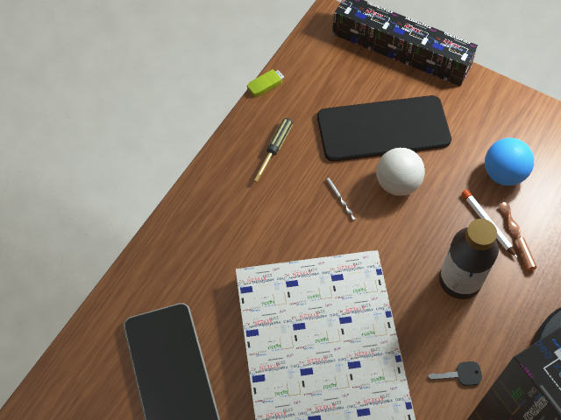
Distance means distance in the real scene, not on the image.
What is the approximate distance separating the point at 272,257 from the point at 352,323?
0.416ft

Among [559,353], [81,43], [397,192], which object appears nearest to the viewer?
[559,353]

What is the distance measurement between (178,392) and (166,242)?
18.2 centimetres

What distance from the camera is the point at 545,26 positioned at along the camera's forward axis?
2.169 meters

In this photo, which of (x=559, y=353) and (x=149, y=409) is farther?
(x=149, y=409)

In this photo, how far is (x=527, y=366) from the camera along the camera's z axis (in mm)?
689

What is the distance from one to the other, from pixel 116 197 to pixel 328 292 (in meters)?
1.092

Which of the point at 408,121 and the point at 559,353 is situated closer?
the point at 559,353

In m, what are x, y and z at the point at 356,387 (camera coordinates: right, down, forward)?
(0.079, 0.185, 0.881)

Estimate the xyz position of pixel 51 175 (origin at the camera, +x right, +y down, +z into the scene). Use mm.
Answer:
(-531, -80, 1957)

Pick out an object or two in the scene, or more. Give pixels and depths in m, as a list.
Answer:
- bottle [469,259]: 0.874 m

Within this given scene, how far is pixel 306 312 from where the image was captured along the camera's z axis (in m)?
0.921

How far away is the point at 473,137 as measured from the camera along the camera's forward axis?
1.055 meters

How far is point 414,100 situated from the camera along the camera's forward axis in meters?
1.073

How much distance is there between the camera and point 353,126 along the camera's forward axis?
105.4 cm

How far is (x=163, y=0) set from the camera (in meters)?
2.213

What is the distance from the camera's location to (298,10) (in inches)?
86.48

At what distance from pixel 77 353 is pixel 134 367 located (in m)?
0.068
